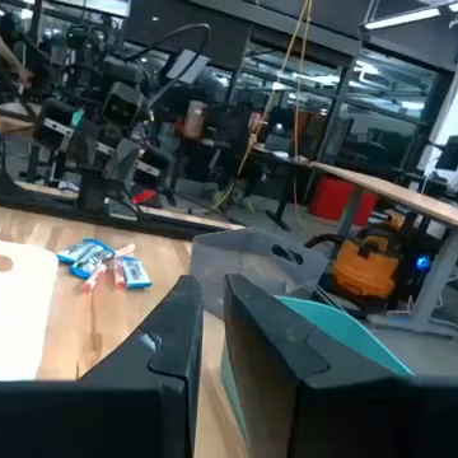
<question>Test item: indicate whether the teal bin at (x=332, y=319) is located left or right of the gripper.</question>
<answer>right</answer>
